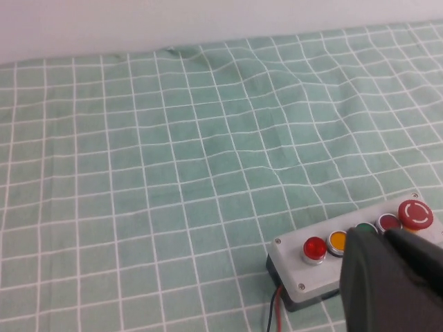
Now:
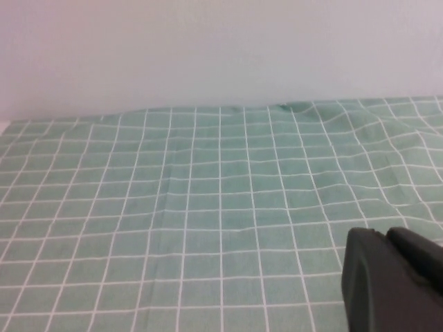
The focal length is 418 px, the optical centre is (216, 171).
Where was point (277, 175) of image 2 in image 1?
[168, 143]
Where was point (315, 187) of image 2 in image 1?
[205, 155]
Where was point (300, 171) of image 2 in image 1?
[190, 136]
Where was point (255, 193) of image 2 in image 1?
[146, 167]
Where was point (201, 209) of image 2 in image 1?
[92, 192]
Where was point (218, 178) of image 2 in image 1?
[107, 152]
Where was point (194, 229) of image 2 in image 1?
[86, 218]
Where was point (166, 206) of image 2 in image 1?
[53, 193]
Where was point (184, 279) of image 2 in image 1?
[81, 274]
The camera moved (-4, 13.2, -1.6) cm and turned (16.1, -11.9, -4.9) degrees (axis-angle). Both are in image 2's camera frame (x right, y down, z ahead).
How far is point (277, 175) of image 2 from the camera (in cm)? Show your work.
In image 1: (168, 143)
Lens distortion: small
With the camera's turn undone = (168, 143) rotated by (-16.1, 11.9, 4.9) degrees = (253, 262)
Shift in y = 262 - 175 = 87 px
Pixels from centre = 262 - 171 = 91 px
Depth = (focal length * move down - pixels from centre * move ahead) / shift = (418 * 13.2 - 91 * (-1.6)) / 87 = (5517.6 - (-145.6)) / 87 = 5663.2 / 87 = 65.1 cm
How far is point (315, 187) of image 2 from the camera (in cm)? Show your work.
In image 1: (205, 155)
Lens distortion: small
With the camera's turn undone = (205, 155) rotated by (-16.1, 11.9, 4.9) degrees = (290, 278)
Shift in y = 278 - 187 = 91 px
Pixels from centre = 278 - 171 = 107 px
Depth = (focal length * move down - pixels from centre * move ahead) / shift = (418 * 13.2 - 107 * (-1.6)) / 91 = (5517.6 - (-171.2)) / 91 = 5688.8 / 91 = 62.5 cm
